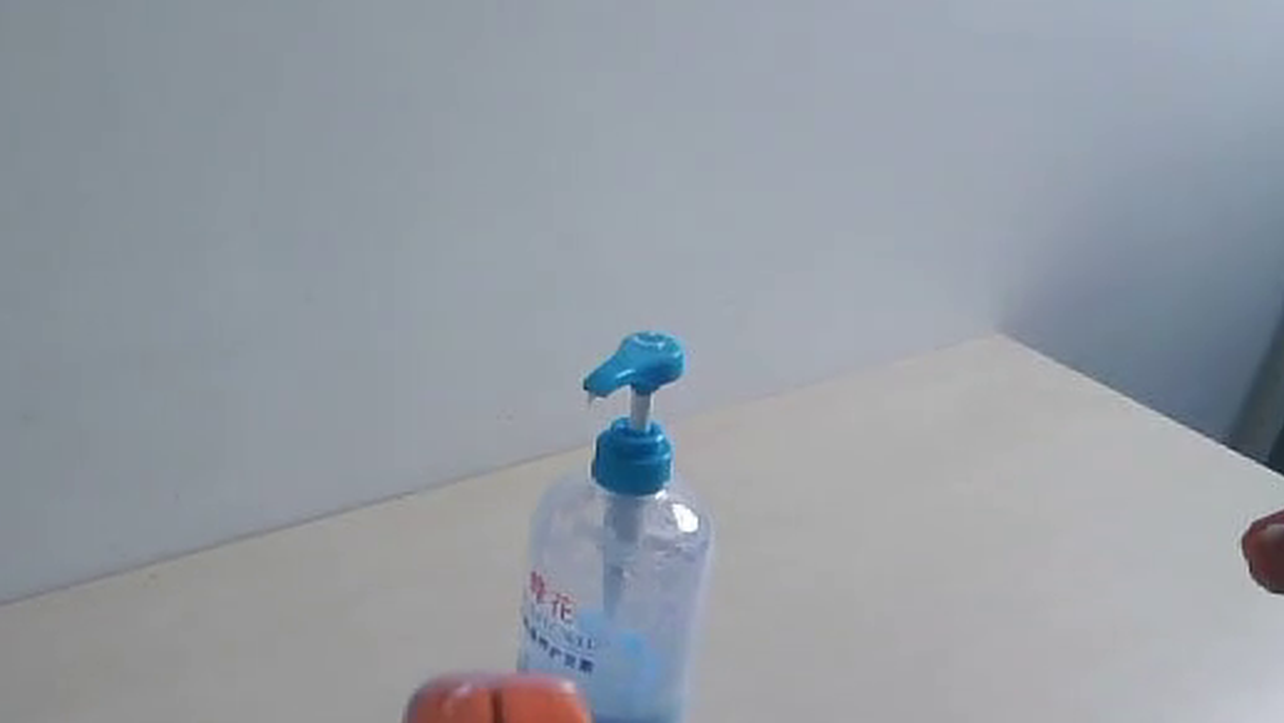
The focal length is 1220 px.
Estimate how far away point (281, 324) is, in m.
0.73
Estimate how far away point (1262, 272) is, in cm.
131.1
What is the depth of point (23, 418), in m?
0.69
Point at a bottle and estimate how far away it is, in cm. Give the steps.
Pixel: (622, 540)
Opposite edges: (591, 715), (657, 333)
Apparent span = √((657 − 591)² + (715 − 333)²) = 388 px
Actual span ≈ 18.1 cm
Distance = focal length × actual span / apparent span = 1220 × 18.1 / 388 = 56.9 cm
